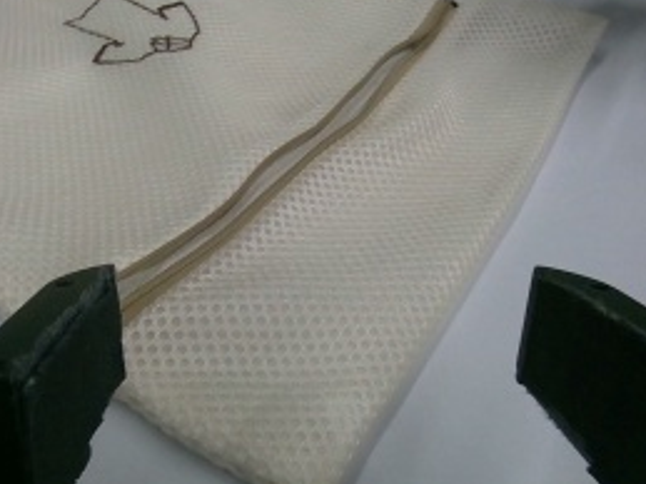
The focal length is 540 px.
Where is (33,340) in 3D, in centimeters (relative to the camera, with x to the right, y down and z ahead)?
(-3.8, 1.3, 6.7)

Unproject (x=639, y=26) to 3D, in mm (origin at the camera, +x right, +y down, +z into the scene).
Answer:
(185, -127, 340)

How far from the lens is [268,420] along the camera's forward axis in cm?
14.6

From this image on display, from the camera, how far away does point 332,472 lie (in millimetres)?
142

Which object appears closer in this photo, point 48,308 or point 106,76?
point 48,308

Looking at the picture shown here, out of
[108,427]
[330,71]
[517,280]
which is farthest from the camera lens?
[330,71]

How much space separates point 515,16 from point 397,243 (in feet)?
0.60

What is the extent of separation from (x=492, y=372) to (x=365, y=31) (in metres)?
0.20

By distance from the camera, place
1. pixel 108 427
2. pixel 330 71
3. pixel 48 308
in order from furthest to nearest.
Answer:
pixel 330 71 > pixel 108 427 > pixel 48 308

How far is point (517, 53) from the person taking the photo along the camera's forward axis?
0.29m

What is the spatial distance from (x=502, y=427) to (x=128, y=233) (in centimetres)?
13.6

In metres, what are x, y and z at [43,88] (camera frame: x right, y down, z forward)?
(-0.128, -0.070, 0.239)

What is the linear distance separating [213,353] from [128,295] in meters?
0.03

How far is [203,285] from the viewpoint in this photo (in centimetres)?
16.9

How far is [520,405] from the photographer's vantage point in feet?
0.55

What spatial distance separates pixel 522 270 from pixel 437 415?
0.231ft

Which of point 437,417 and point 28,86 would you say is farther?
point 28,86

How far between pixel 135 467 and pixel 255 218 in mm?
91

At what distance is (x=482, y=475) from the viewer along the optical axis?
5.98 inches

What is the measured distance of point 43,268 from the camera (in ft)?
0.56

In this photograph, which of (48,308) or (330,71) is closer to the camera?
(48,308)

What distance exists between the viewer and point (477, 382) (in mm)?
171

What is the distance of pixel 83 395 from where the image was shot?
0.08 m
